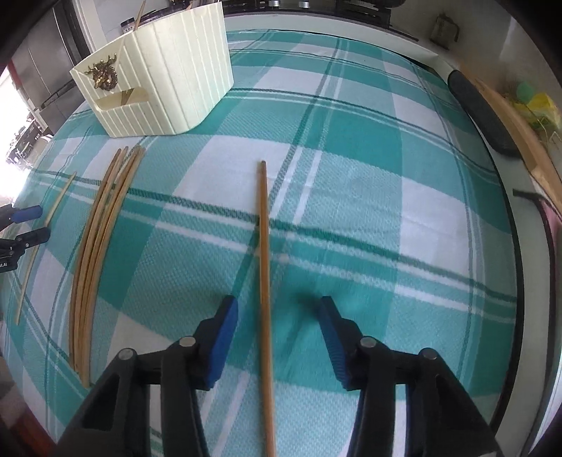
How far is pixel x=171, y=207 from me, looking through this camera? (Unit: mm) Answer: 153
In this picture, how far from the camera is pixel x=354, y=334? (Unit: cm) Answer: 8.2
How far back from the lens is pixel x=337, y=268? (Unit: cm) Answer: 13.2
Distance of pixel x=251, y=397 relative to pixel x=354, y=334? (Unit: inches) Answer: 3.0
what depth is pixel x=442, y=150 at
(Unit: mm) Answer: 175
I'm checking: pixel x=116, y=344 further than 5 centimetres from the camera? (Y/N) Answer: Y
